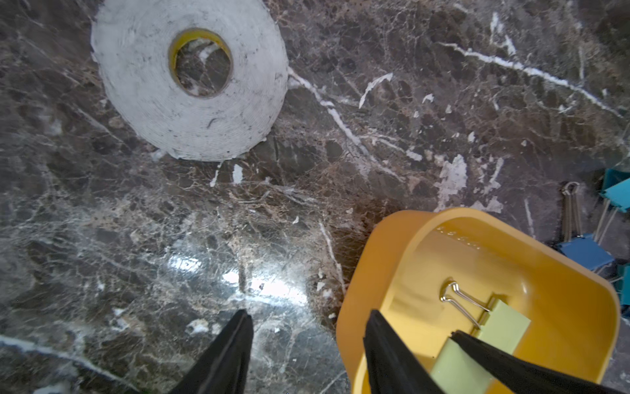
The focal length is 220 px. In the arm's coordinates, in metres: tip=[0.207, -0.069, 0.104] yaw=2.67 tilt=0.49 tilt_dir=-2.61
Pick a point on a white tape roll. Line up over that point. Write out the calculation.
White tape roll: pixel (208, 129)
Going straight down, the gripper lands at: (278, 253)
Gap right in the image: about -0.049 m
Gap up in the image: about 0.090 m
Image right, in the arm's axes = (cos(yaw), sin(yaw)) = (cos(2.67), sin(2.67)) = (-0.891, 0.454)
Image up, in the arm's axes = (-sin(yaw), cos(yaw)) = (-0.454, -0.891)
Move = gap right * image right + gap up * image up = -0.049 * (-0.891, 0.454) + 0.090 * (-0.454, -0.891) = (0.003, -0.102) m
New position = tip + move = (0.207, -0.069) + (0.003, -0.102) = (0.210, -0.171) m
Length of the move = sqrt(0.003^2 + (-0.102)^2) = 0.102 m
Already lined up (within 0.02 m)? 0.102 >= 0.02, so no
